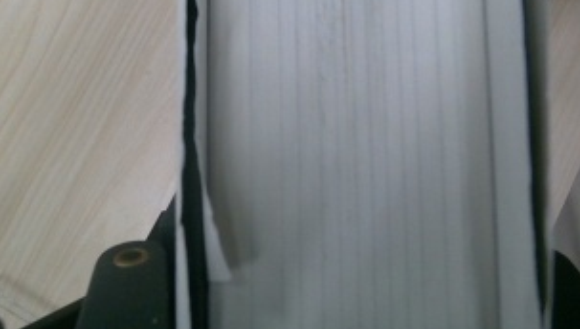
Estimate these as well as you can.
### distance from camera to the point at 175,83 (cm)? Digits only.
27.6

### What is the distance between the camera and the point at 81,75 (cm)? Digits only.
27.7

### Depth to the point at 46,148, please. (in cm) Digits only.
27.3

